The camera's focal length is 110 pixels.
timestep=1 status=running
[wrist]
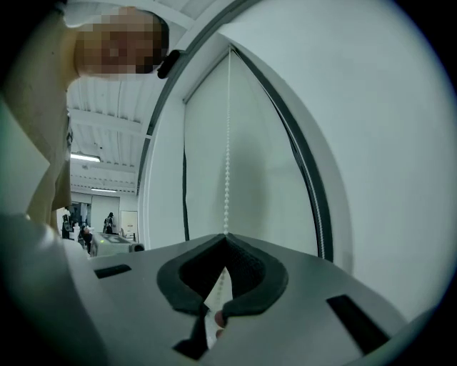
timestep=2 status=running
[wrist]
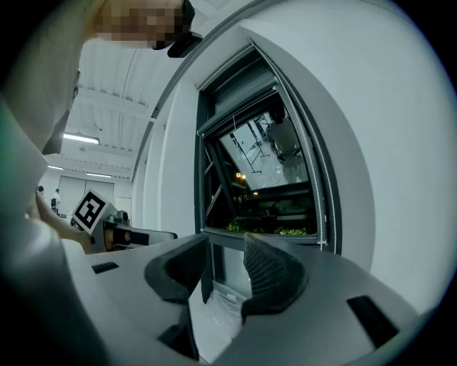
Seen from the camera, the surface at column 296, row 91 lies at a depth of 355 millimeters.
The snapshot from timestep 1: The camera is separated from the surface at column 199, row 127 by 742 millimeters.
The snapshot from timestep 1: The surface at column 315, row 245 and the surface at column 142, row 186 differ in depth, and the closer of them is the surface at column 315, row 245.
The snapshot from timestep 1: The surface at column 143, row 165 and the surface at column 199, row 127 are 2722 millimeters apart.
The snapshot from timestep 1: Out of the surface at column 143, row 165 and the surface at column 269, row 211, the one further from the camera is the surface at column 143, row 165.
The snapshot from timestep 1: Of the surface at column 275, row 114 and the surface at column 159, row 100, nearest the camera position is the surface at column 275, row 114.
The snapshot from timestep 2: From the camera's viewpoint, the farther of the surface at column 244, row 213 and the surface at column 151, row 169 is the surface at column 151, row 169.
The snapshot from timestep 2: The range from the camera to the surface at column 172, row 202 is 641 millimeters.
